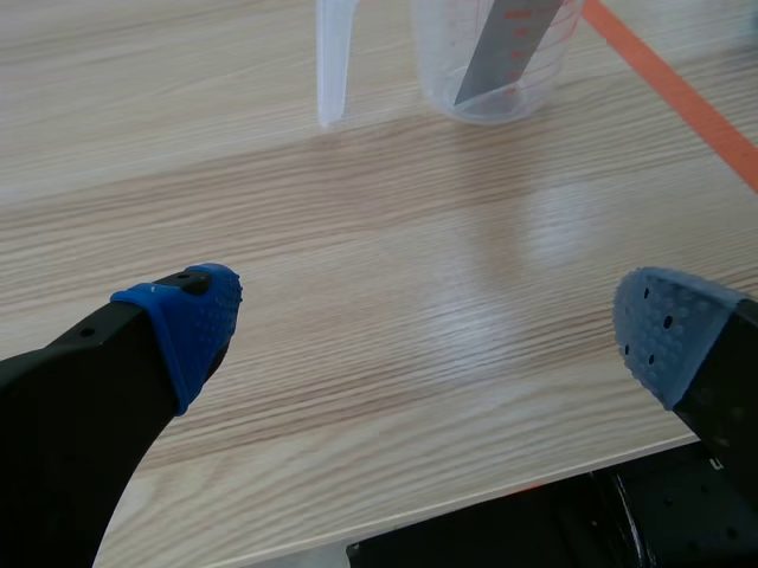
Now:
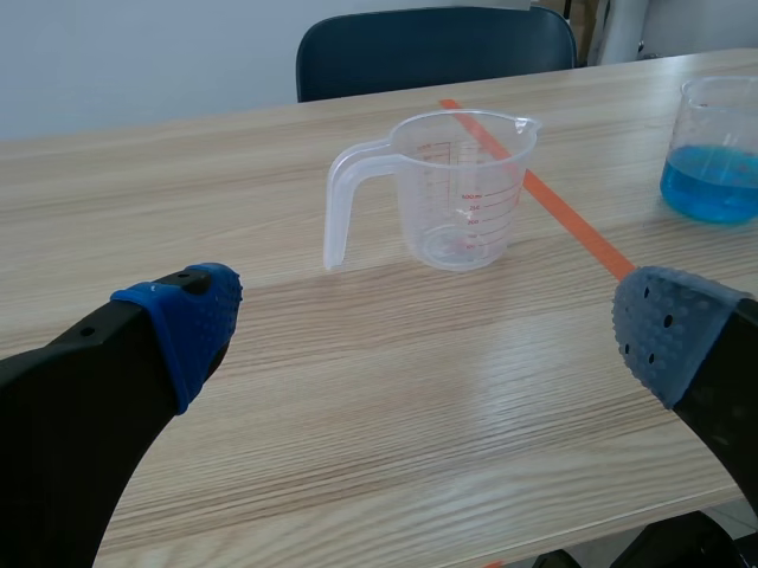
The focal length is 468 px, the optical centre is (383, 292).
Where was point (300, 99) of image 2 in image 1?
out of view
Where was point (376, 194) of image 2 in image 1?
[381, 25]
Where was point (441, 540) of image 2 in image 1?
[472, 464]
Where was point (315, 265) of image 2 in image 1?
[310, 122]
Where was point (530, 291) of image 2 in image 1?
[580, 150]
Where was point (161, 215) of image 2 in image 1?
[114, 64]
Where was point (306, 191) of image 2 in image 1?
[292, 23]
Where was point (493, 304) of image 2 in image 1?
[534, 168]
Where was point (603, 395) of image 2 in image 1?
hidden
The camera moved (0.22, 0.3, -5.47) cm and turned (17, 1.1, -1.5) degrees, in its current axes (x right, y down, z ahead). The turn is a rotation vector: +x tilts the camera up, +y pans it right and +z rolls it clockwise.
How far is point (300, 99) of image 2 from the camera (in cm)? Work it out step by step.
Same point in image 1: out of view, so can't triangulate
Depth ≈ 72.0 cm
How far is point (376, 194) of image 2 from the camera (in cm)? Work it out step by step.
Same point in image 1: (381, 25)
Lens distortion: small
Corrected for the turn = (381, 25) rotated by (-17, -1.1, 1.5) degrees = (377, 186)
Parallax in y = 186 - 194 = -8 px, too small to triangulate
Depth ≈ 42.5 cm
